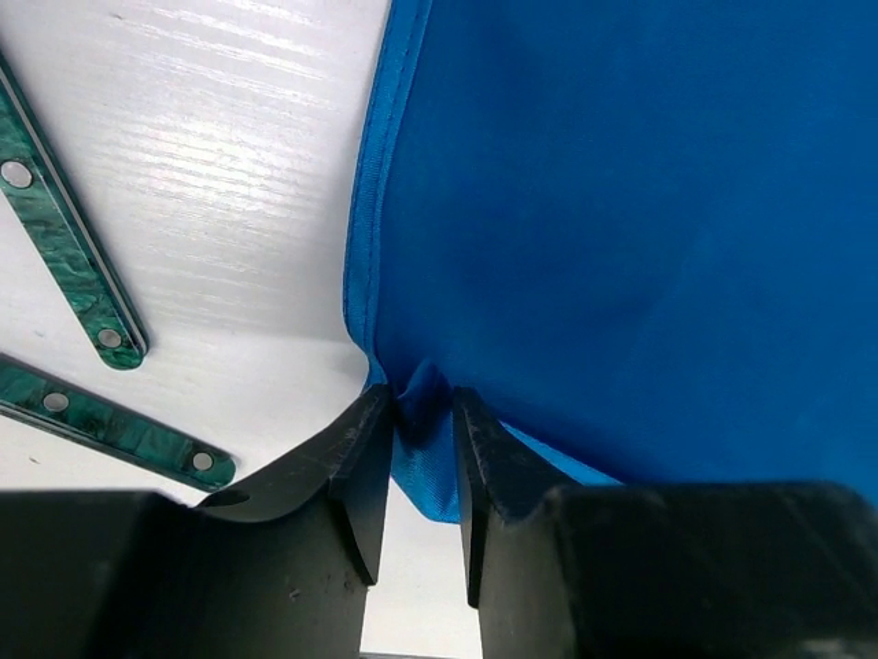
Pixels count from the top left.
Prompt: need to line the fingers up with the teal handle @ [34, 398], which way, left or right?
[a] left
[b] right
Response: a

